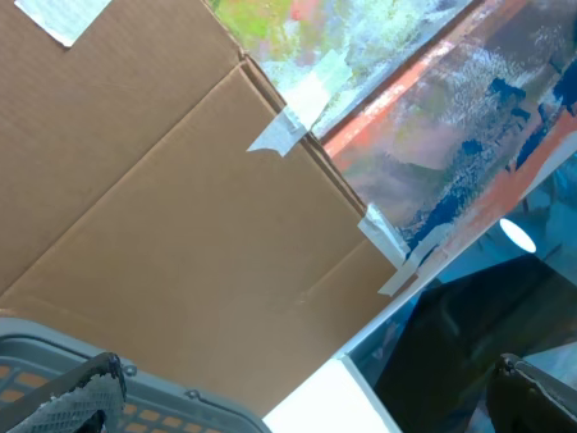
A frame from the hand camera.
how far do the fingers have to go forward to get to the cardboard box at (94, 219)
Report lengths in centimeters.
35.8 centimeters.
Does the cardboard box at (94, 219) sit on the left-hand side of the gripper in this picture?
Yes.
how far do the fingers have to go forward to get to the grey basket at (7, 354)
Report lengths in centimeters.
20.4 centimeters.
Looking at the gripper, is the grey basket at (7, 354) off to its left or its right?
Left.
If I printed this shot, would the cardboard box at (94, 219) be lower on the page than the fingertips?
No.
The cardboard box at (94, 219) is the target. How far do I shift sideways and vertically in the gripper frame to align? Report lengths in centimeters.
Left by 24.0 centimeters and down by 12.4 centimeters.
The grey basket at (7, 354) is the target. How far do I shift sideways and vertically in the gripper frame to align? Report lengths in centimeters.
Left by 25.9 centimeters and down by 18.3 centimeters.
